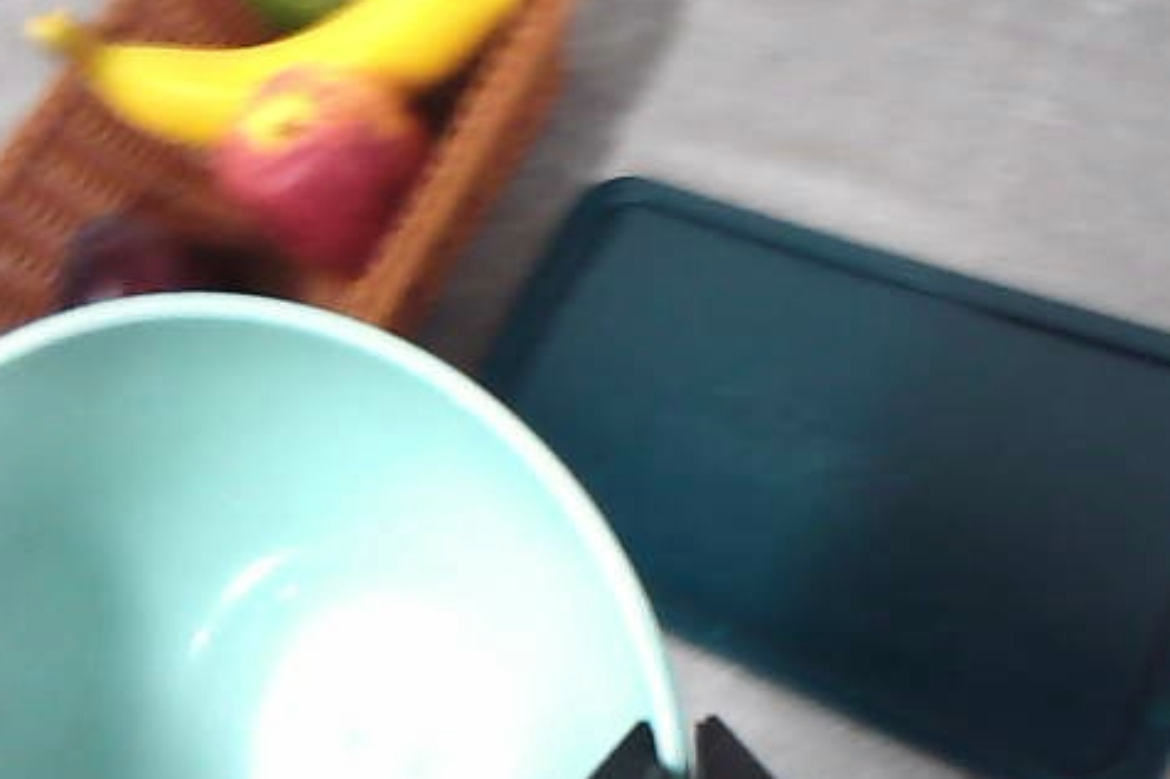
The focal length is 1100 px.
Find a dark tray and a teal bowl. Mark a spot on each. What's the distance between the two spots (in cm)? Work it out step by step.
Dark tray: pixel (925, 492), depth ≈ 37.2 cm
Teal bowl: pixel (256, 630), depth ≈ 17.8 cm
Offset across the image ≈ 15.3 cm
Depth offset = 37.2 - 17.8 = 19.4 cm
Straight-line distance = sqrt(offset across the image^2 + depth offset^2) = sqrt(15.3^2 + 19.4^2) = 24.7 cm
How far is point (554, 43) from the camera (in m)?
0.436
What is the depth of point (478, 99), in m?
0.398
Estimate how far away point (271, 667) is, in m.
0.178
